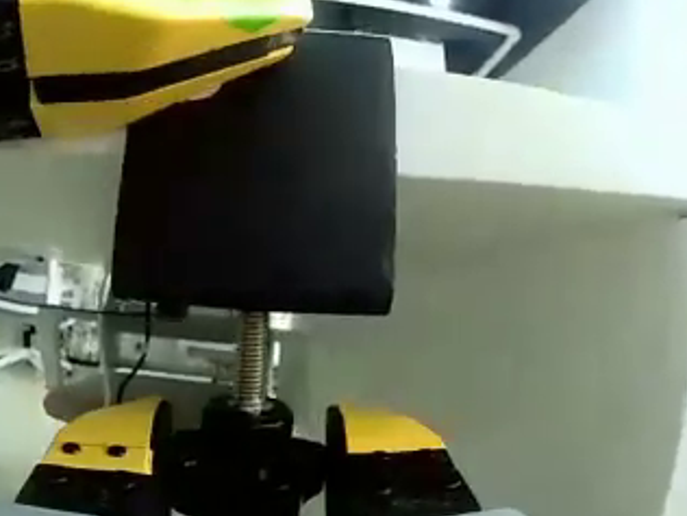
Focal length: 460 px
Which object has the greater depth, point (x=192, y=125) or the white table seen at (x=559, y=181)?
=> the white table seen at (x=559, y=181)
